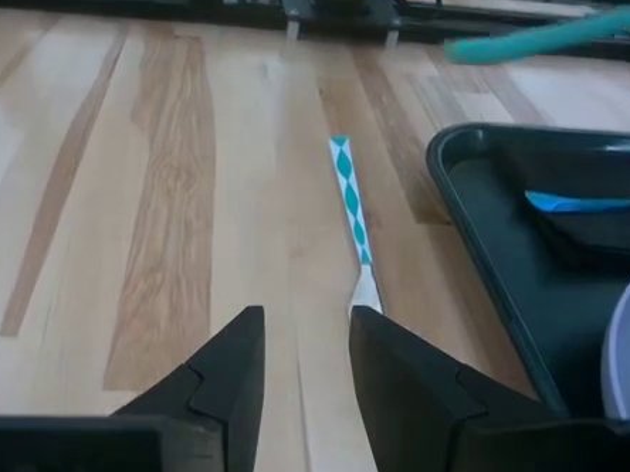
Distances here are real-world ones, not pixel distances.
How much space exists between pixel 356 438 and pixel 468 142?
24.4 centimetres

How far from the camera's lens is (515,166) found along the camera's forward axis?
355 millimetres

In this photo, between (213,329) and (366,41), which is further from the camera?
(366,41)

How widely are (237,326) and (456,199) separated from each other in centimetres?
23.3

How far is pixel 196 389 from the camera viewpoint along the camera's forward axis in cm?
6.4

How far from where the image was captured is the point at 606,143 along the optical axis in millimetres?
393

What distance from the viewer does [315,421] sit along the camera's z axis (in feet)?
0.654

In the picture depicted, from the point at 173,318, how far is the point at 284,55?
0.313 m

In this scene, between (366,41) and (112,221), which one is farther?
(366,41)

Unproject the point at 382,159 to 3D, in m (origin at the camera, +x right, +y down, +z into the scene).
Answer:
(0.049, -0.057, 0.351)

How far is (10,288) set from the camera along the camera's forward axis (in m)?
0.213

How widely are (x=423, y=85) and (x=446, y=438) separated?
0.430m

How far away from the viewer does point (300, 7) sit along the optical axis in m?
0.476

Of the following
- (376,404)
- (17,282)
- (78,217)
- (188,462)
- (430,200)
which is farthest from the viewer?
(430,200)

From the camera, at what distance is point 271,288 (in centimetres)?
24.6

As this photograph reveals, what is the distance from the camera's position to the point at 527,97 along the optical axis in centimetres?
46.9

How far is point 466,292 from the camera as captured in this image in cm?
27.1

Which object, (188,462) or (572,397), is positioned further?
(572,397)

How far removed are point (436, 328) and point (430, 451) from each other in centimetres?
18.7

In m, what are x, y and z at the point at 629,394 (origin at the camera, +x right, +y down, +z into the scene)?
(0.142, 0.073, 0.223)

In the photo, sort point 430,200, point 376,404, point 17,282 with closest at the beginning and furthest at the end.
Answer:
point 376,404 < point 17,282 < point 430,200

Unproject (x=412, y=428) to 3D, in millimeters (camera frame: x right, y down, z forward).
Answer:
(15, 30, 73)

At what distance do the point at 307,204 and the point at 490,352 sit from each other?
13.5 cm
